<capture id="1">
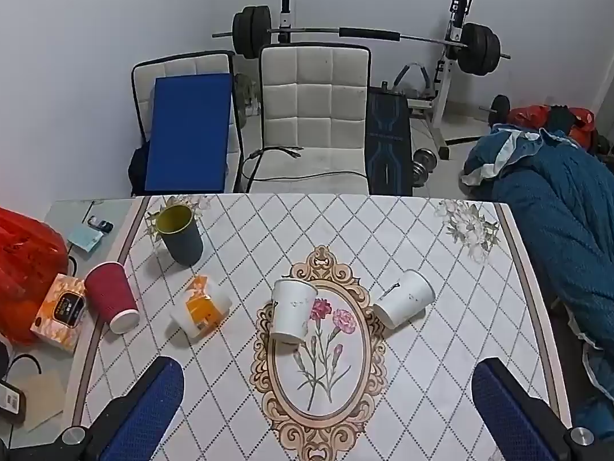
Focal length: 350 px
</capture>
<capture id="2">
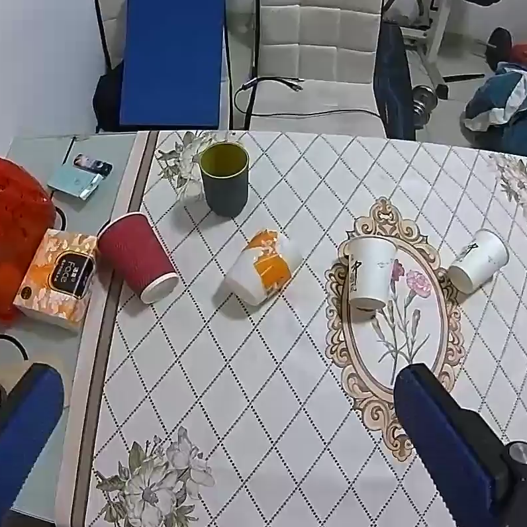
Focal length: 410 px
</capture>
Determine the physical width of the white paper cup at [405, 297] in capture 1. 6.3 cm.
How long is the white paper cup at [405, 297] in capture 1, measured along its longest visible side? 9.9 cm.
